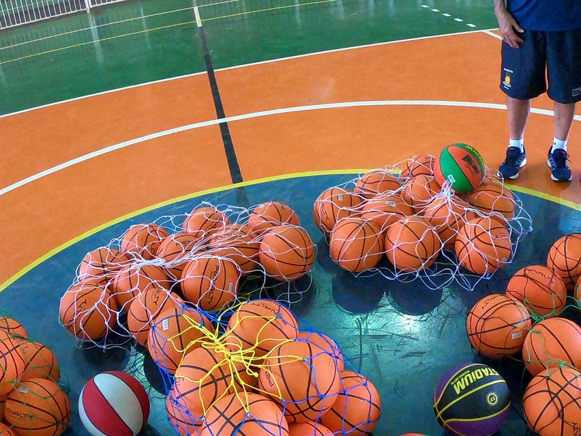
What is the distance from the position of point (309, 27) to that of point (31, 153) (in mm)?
5667

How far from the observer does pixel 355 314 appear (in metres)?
5.41

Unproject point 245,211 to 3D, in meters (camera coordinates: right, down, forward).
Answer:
(-0.37, -0.06, 6.51)

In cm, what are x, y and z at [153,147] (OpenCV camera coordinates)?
(-149, -79, 857)

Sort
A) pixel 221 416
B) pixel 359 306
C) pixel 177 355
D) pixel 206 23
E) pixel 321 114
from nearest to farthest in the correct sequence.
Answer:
pixel 221 416, pixel 177 355, pixel 359 306, pixel 321 114, pixel 206 23

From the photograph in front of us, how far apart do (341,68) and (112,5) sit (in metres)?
9.13

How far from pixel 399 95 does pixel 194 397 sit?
5918 mm

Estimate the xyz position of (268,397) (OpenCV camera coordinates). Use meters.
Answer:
(-0.10, 0.91, 3.92)

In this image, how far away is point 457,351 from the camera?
492cm

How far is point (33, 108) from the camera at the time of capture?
1064 cm

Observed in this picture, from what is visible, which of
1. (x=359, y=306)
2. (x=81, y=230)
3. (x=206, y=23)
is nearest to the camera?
(x=359, y=306)

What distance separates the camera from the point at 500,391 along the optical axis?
4.09 m

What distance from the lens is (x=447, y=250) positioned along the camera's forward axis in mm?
5708

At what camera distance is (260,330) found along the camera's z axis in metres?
4.17

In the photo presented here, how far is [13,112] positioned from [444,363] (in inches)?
309

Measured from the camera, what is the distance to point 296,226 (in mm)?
5779

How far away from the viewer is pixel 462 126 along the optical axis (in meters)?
8.05

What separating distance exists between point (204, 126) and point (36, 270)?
3.06m

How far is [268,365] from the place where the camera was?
3.96 meters

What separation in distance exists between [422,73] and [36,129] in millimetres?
4930

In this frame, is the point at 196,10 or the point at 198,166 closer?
the point at 198,166

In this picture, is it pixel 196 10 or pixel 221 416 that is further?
pixel 196 10

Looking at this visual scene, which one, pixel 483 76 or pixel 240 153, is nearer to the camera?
pixel 240 153
